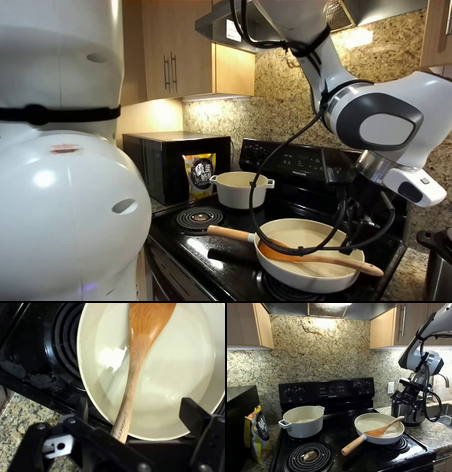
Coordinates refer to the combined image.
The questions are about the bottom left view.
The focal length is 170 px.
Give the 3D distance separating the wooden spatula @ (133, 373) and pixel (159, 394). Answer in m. about 0.097 meters
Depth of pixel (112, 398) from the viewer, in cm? about 30.0 centimeters
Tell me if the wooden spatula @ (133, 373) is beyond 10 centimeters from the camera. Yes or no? yes
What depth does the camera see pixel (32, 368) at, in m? about 0.269 meters
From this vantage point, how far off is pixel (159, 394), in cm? about 33.6 centimeters
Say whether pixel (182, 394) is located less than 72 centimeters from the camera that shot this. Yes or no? yes
